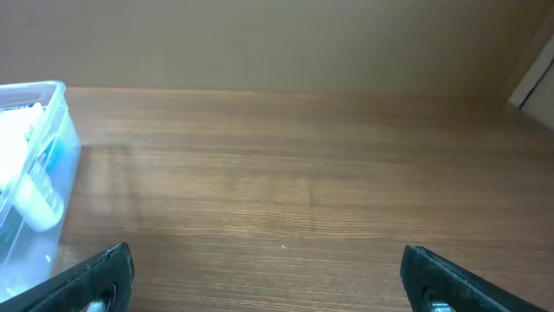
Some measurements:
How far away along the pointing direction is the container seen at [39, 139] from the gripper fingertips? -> 175 mm.
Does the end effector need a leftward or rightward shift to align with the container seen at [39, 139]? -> Left.
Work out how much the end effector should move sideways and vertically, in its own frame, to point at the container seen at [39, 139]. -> Left by 227 mm / down by 26 mm.
